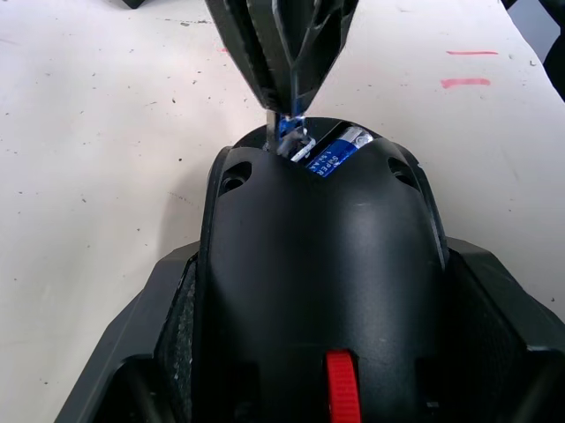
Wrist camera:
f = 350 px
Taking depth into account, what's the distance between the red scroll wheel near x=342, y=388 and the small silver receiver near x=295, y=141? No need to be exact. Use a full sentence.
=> A string stretched from the red scroll wheel near x=342, y=388 to the small silver receiver near x=295, y=141 would measure 61 mm.
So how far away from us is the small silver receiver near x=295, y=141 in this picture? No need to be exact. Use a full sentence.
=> The small silver receiver near x=295, y=141 has a depth from the camera of 94 mm.
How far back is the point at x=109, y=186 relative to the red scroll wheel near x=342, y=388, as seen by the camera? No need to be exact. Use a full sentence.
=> The depth offset of the point at x=109, y=186 relative to the red scroll wheel near x=342, y=388 is 54 mm.
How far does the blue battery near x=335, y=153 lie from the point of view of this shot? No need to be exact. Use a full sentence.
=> The blue battery near x=335, y=153 lies at roughly 94 mm from the camera.
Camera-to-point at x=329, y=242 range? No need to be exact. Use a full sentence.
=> Relative to the camera, the point at x=329, y=242 sits at a depth of 78 mm.
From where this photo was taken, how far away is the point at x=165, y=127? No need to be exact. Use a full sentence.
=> Seen from the camera, the point at x=165, y=127 lies at a depth of 129 mm.
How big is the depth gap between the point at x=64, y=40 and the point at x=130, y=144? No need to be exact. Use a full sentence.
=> The difference in camera distance, the point at x=64, y=40 minus the point at x=130, y=144, is 31 mm.
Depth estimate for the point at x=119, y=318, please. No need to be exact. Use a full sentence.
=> In this image, the depth of the point at x=119, y=318 is roughly 65 mm.
